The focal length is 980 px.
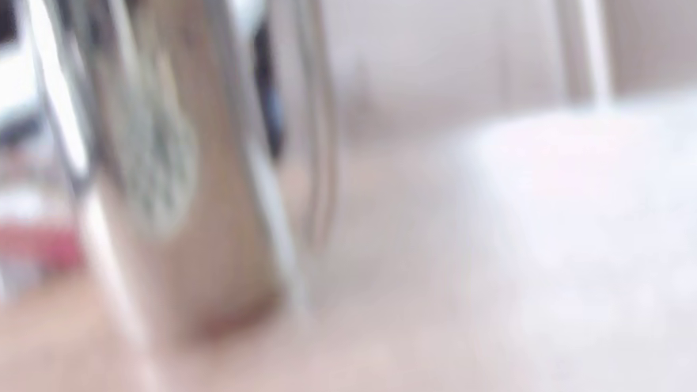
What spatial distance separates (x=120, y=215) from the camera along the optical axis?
41.8cm

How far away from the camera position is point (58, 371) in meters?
0.45

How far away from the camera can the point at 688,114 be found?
1.943 feet

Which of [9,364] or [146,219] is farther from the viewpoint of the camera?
[9,364]

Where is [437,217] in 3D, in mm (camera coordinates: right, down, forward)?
(47, 11, 519)

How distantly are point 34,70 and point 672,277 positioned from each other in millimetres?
300

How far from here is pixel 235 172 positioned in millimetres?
434

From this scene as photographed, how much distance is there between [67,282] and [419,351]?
0.24 m

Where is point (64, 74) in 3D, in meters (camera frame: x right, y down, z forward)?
(-0.123, -0.053, 0.395)

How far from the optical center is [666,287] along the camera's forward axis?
40.8 cm

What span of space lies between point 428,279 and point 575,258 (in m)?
0.07

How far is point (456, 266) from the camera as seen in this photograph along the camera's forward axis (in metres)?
0.47

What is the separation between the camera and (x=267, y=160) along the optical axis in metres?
0.46

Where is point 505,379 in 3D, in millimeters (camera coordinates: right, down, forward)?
(61, 71, 372)

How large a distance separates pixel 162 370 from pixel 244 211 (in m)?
0.08

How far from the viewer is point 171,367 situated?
432mm

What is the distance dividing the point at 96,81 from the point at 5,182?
0.23 meters

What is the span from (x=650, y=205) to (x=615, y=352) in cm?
13.3

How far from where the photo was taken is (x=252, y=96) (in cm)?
44.5
